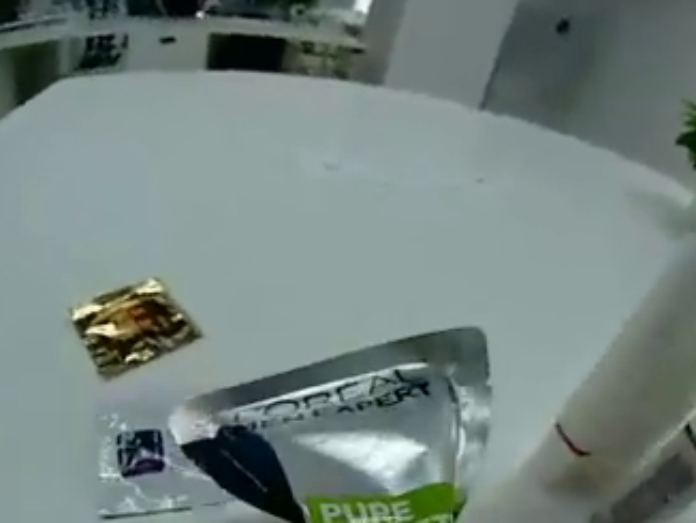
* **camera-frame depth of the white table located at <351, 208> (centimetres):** 41.4
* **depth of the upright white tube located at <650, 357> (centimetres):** 14.7
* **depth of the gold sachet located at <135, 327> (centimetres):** 23.8
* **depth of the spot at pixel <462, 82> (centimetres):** 269.9
